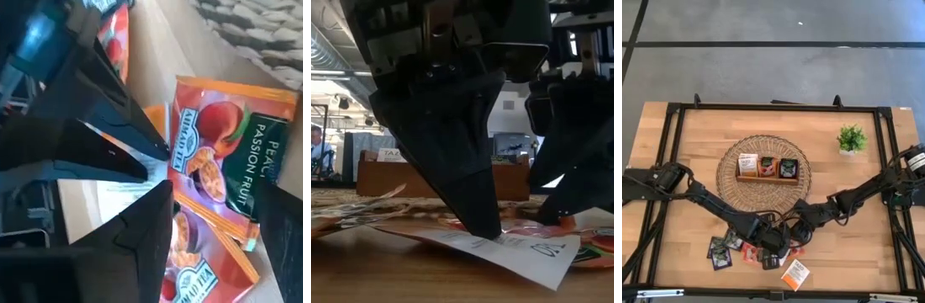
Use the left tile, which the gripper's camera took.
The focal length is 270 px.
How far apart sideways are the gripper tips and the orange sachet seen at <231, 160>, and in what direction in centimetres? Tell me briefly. I'd say 0.6 centimetres to the right.
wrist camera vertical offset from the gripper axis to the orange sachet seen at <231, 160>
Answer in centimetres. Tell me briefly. About 1.1 centimetres up.
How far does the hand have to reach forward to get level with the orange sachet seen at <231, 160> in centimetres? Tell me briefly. Approximately 1.3 centimetres.
